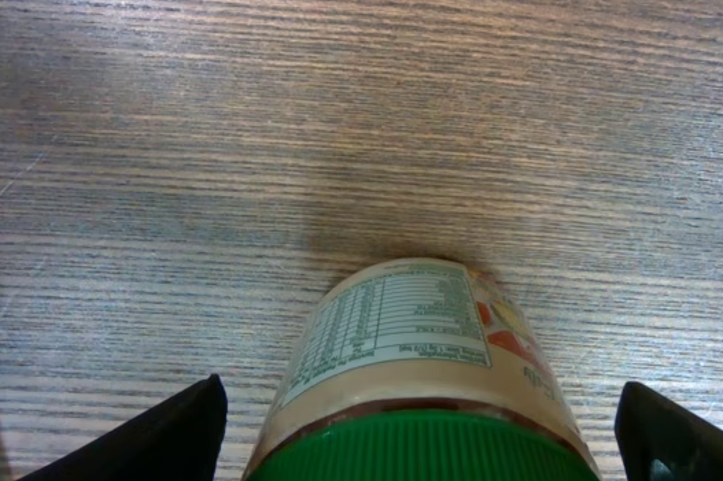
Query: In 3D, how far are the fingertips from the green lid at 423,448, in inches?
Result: approx 1.5 in
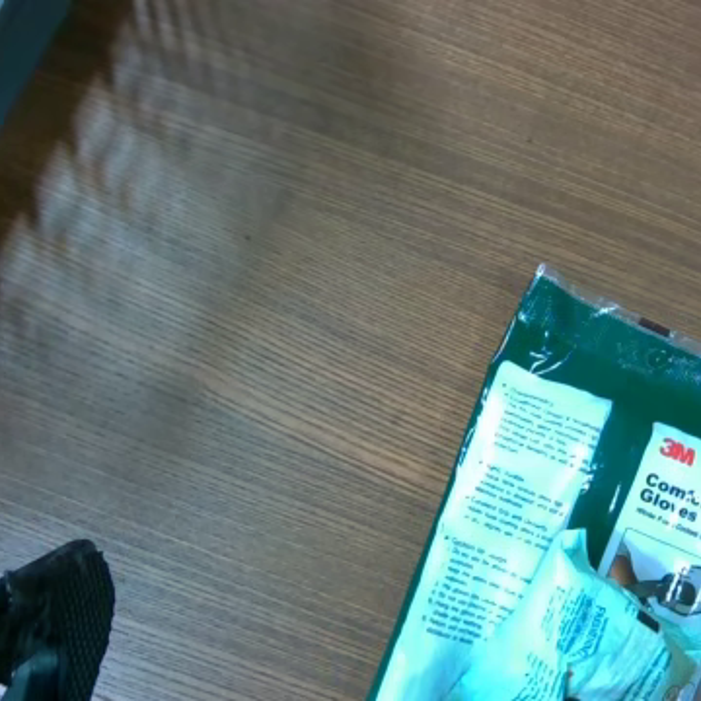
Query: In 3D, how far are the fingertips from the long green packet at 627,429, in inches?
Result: approx 7.6 in
